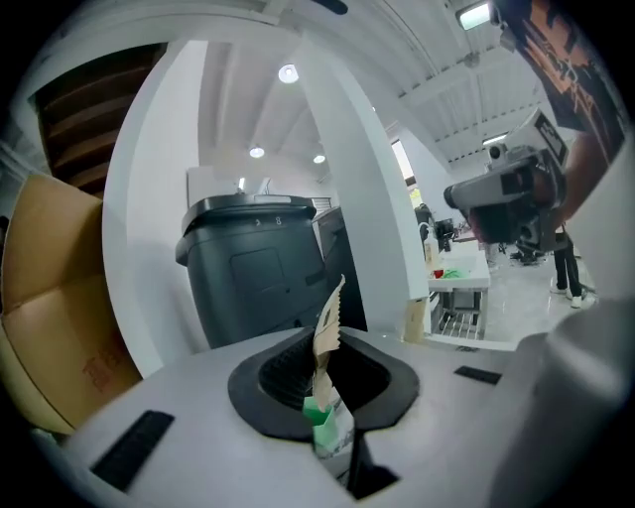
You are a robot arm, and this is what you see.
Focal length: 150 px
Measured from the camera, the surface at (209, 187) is 1.152 m away.
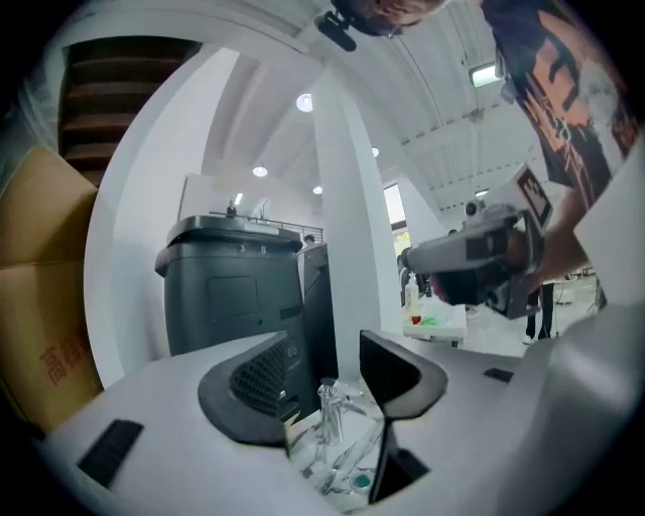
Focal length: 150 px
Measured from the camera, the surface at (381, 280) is 0.528 m away.
